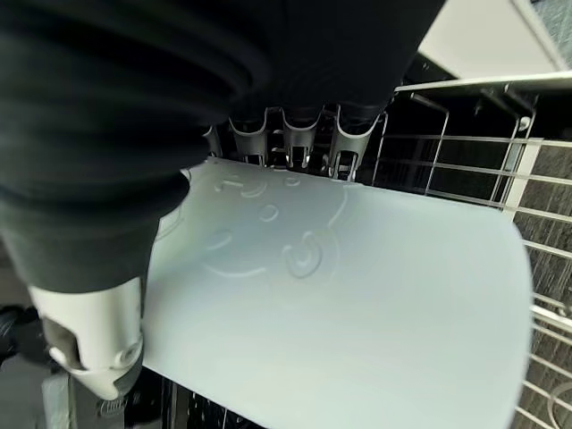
> What's the depth of pixel <393, 347> in this frame, in inches? Tell me briefly.
About 3.2 inches.
> What's the depth of pixel <521, 287> in this frame, in inches? Tell me briefly.
About 2.9 inches.
> What's the depth of pixel <131, 37> in this frame, in inches? Tell me briefly.
About 1.8 inches.
> What's the depth of pixel <37, 355> in this frame, in inches? Tell me briefly.
About 7.0 inches.
> What's the depth of pixel <94, 273> in this frame, in inches? Tell me briefly.
About 2.6 inches.
